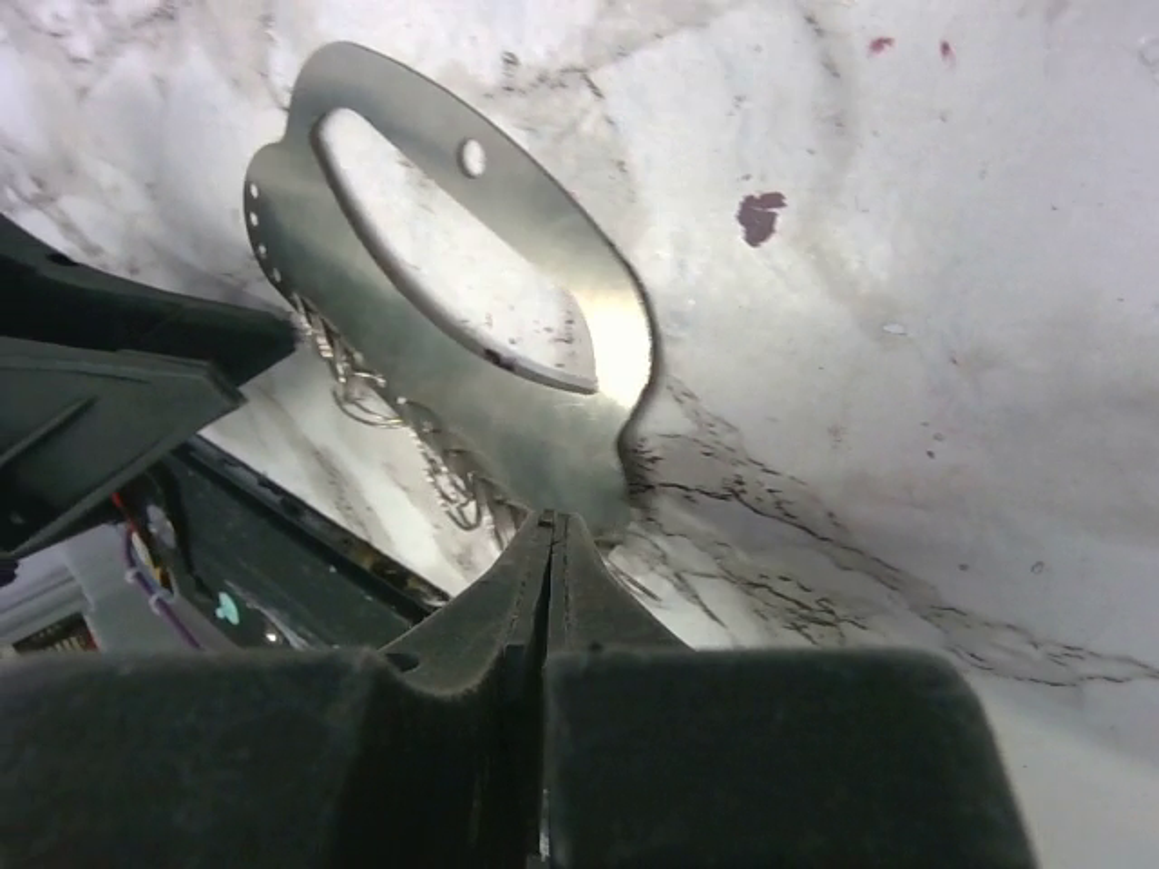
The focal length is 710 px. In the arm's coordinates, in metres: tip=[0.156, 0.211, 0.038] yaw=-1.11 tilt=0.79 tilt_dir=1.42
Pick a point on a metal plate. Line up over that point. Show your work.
Metal plate: at (540, 439)
Going straight down, the gripper lands at: (626, 487)
Gap right in the picture ≈ -0.026 m
Gap up in the picture ≈ 0.005 m
Picture right, in the arm's axes = (cos(yaw), sin(yaw)) = (cos(-1.11), sin(-1.11)) = (0.445, -0.896)
Picture up, in the arm's axes = (-sin(yaw), cos(yaw)) = (0.896, 0.445)
Move = gap right · picture right + gap up · picture up = -0.026 · (0.445, -0.896) + 0.005 · (0.896, 0.445) = (-0.007, 0.026) m
New position = tip + move = (0.156, 0.211) + (-0.007, 0.026) = (0.149, 0.237) m
Distance to move = √((-0.007)² + 0.026²) = 0.027 m
Lined up before moving (within 0.02 m)? 0.027 ≥ 0.02, so no
